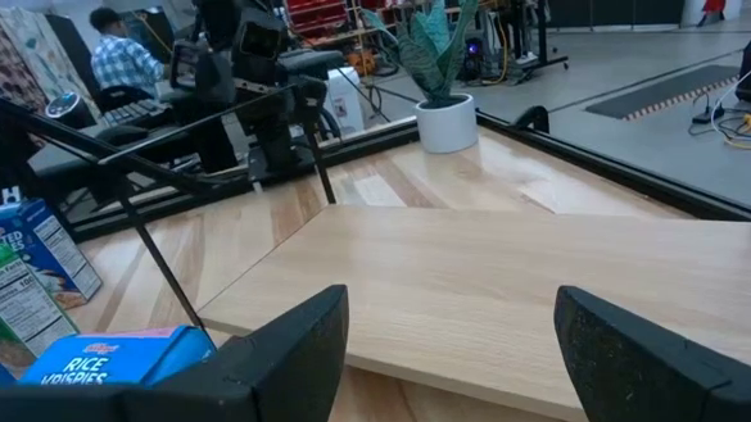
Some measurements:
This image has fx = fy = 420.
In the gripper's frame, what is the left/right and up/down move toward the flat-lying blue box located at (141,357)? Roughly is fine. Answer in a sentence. It's 129 mm to the left and 58 mm down.
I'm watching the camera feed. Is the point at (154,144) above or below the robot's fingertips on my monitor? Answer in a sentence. In the photo, the point at (154,144) is above the robot's fingertips.
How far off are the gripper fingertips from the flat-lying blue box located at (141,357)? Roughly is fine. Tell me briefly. Looks like 151 mm.
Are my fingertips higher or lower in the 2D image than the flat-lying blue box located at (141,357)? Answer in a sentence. In the 2D image, the fingertips appear higher than the flat-lying blue box located at (141,357).
